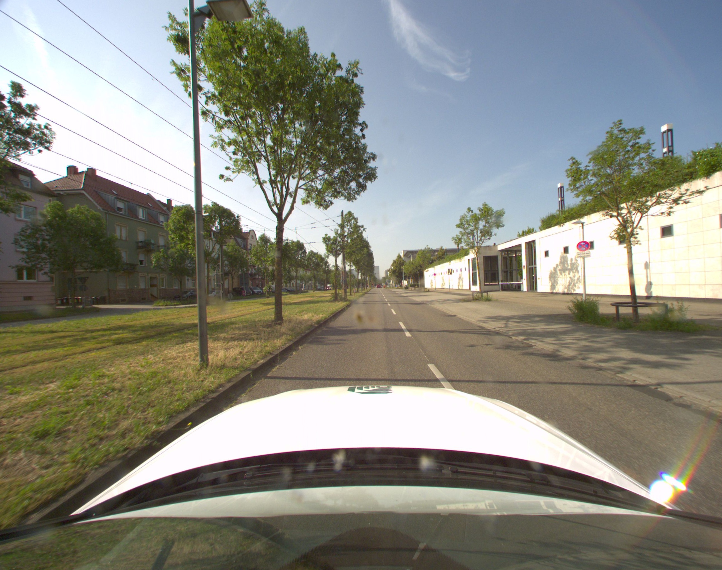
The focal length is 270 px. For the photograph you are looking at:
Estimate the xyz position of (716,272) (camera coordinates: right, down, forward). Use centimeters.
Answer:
(1532, -47, 1182)

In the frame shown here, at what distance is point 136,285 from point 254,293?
17.2 m

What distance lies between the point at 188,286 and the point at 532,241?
181 feet

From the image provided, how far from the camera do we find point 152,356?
4990 mm

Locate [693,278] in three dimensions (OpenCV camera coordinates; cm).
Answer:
(1536, -21, 1269)

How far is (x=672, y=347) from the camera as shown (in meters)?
5.59

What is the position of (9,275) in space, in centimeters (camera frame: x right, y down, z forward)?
(-3423, -77, 2592)

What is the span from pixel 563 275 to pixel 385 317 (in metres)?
17.6

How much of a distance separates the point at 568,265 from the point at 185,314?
26.6 m

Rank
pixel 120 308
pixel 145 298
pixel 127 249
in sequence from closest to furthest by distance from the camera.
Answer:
pixel 120 308 < pixel 127 249 < pixel 145 298

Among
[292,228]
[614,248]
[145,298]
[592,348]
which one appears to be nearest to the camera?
[592,348]

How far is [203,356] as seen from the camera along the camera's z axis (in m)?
5.16

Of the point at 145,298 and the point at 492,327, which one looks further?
the point at 145,298

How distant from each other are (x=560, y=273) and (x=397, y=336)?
20.5m

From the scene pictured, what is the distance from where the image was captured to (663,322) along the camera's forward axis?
7.38 metres

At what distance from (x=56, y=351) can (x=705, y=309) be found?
20.0 m

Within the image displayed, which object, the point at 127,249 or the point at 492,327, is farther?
the point at 127,249

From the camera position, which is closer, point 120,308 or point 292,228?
point 292,228

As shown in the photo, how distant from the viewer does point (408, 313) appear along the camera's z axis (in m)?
14.0

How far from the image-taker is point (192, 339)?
717 centimetres

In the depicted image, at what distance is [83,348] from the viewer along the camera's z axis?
646 cm

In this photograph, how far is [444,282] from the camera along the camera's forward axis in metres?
59.7

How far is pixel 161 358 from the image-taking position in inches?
198
